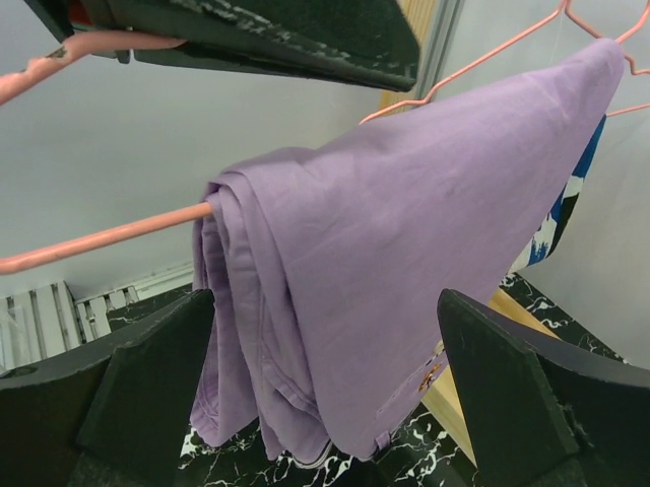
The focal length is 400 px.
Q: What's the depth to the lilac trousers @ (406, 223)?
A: 15.8 centimeters
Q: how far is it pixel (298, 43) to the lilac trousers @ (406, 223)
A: 8.3 centimeters
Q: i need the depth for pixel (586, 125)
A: 24.5 centimeters
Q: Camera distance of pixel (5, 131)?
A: 47.9 centimeters
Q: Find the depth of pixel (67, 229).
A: 59.6 centimeters
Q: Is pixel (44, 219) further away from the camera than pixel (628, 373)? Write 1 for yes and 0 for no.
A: 1
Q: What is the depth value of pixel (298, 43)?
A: 9.6 centimeters
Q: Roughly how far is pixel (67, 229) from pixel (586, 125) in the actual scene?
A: 65.9 centimeters
